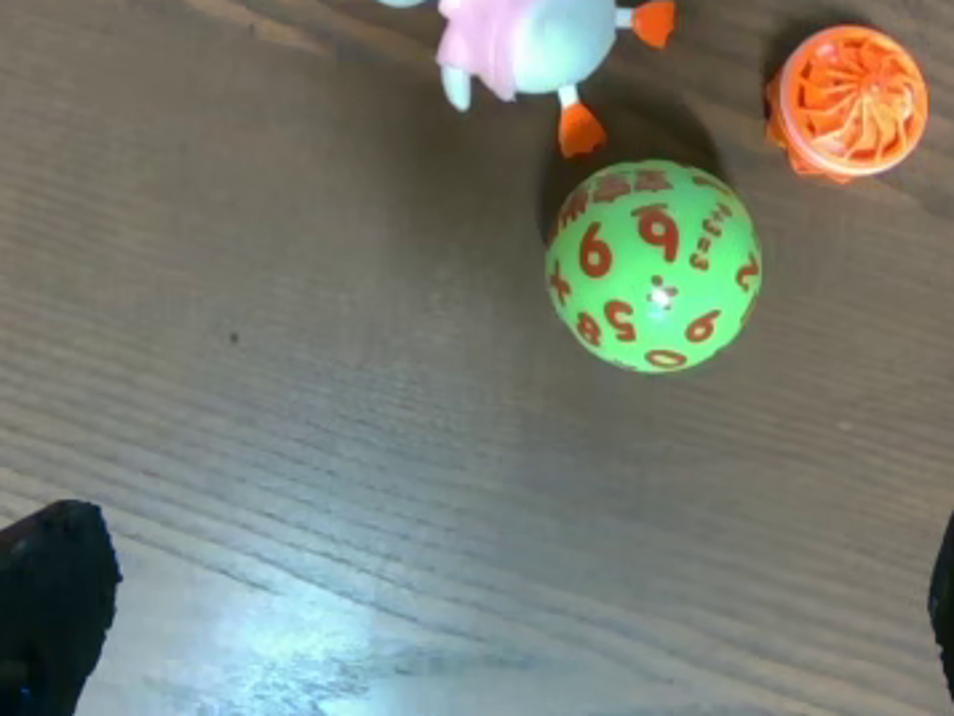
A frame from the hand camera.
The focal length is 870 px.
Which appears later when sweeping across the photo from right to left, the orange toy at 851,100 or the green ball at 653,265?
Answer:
The green ball
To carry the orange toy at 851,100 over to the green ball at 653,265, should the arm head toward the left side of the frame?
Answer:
Yes
